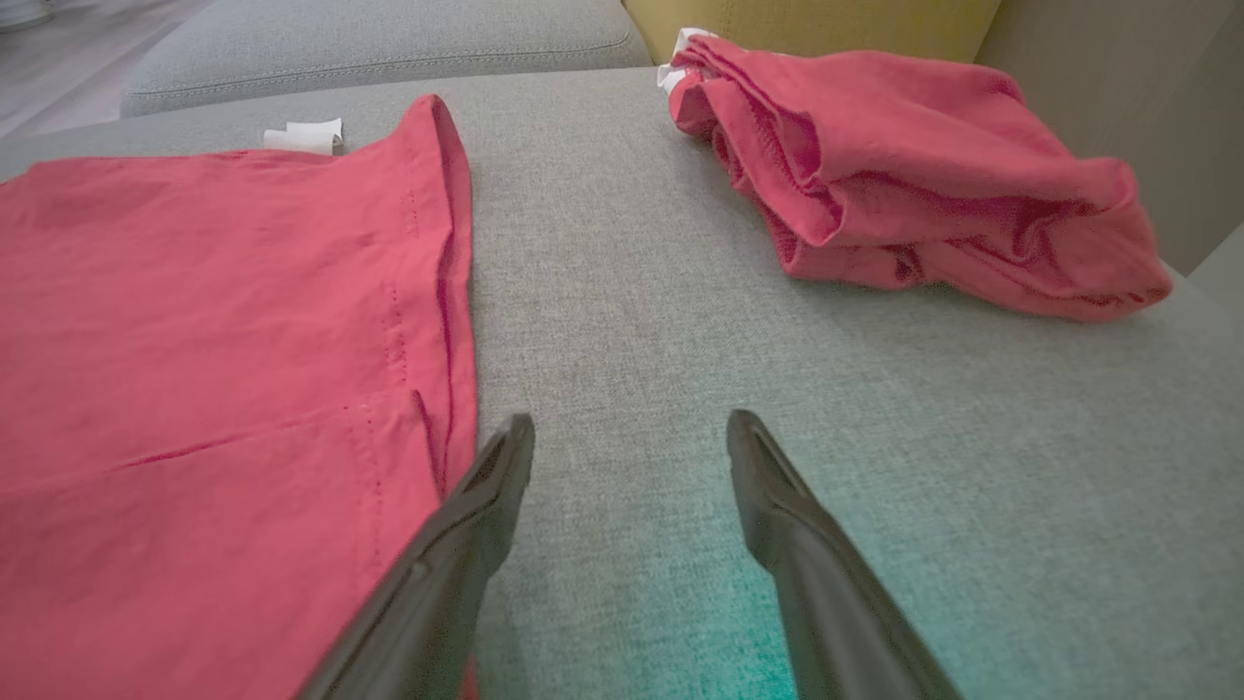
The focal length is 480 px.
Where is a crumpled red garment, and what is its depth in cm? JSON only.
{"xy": [924, 223], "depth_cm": 13.8}
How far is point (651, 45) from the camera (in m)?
0.542
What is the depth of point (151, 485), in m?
0.105
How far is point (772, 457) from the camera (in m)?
0.091
